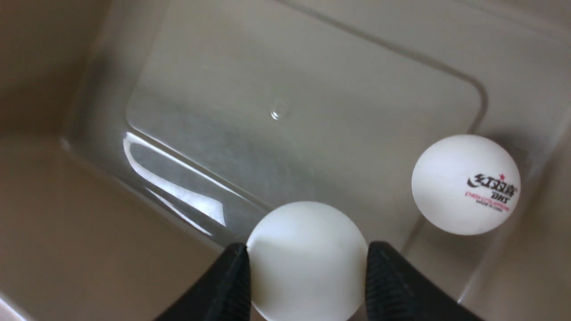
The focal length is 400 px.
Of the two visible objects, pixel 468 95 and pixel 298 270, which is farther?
pixel 468 95

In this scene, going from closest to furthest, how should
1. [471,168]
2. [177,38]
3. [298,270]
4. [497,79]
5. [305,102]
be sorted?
[298,270] → [471,168] → [497,79] → [305,102] → [177,38]

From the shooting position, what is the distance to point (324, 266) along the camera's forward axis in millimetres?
108

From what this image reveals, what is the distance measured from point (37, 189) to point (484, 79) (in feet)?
0.710

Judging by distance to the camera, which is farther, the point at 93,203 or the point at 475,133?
the point at 93,203

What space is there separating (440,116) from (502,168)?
0.049 metres

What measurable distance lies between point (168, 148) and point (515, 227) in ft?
0.581

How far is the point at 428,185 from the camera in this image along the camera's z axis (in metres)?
0.159

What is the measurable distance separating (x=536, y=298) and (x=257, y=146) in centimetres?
14.3

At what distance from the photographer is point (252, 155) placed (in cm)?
21.1

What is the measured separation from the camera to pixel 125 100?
235 millimetres

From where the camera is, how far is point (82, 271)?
0.166 meters

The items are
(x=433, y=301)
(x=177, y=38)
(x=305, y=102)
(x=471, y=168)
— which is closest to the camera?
(x=433, y=301)

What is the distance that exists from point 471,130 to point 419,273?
10.7cm

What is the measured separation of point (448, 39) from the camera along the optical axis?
18.3 cm

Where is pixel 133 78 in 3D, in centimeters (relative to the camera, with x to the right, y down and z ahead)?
(-9.2, -5.1, 23.3)

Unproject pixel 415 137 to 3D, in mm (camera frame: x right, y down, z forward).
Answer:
(56, -14, 187)

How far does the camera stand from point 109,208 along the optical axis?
20.8cm

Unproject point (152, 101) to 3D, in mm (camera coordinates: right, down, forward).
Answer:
(-80, -37, 229)

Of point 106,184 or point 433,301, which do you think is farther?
point 106,184

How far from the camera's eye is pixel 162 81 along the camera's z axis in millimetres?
227

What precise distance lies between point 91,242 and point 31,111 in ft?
0.310

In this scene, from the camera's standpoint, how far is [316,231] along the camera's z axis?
11.3cm
